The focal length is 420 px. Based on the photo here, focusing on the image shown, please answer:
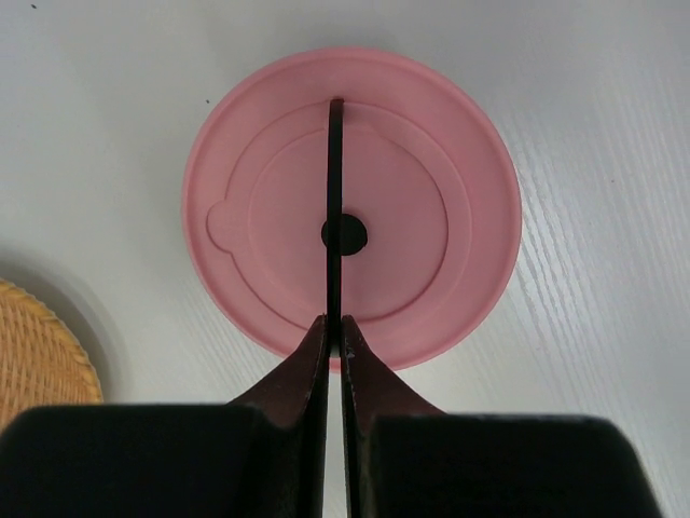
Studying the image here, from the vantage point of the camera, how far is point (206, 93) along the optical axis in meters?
0.238

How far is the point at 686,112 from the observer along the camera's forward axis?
0.210m

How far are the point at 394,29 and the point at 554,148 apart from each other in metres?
0.105

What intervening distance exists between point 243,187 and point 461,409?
0.657 ft

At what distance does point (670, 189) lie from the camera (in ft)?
0.723

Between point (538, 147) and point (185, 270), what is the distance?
0.221 metres

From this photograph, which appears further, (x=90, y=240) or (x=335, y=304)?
(x=90, y=240)

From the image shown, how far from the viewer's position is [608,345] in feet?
0.814

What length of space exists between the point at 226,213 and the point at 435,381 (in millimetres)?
173

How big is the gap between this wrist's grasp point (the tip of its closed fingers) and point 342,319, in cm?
1.5

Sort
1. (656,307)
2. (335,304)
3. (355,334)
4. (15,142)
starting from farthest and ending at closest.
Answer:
(15,142), (656,307), (335,304), (355,334)

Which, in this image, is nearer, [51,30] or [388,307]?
[388,307]

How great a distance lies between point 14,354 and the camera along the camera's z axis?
0.974 ft

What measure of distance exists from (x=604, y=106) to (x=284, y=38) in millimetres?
170

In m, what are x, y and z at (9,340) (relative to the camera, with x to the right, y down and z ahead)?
(-0.235, 0.055, 0.293)

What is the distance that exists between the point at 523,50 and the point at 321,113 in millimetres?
124

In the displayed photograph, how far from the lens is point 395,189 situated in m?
0.166

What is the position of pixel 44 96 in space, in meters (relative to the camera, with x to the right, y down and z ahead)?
(-0.180, -0.100, 0.250)

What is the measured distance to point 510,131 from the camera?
8.77 inches

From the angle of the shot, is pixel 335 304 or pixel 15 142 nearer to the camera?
pixel 335 304

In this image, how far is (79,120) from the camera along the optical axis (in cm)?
25.2

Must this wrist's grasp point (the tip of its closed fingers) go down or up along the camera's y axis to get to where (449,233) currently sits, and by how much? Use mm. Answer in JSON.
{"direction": "up", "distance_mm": 32}

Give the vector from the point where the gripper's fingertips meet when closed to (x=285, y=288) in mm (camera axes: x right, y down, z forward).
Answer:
(-21, -9, 29)

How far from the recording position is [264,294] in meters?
0.179

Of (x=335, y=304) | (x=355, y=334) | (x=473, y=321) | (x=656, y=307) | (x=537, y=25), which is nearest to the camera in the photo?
(x=355, y=334)

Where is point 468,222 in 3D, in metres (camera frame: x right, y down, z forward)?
(0.048, -0.015, 0.163)

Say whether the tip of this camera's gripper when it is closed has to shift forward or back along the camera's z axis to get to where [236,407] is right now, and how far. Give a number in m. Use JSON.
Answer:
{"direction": "back", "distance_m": 0.115}
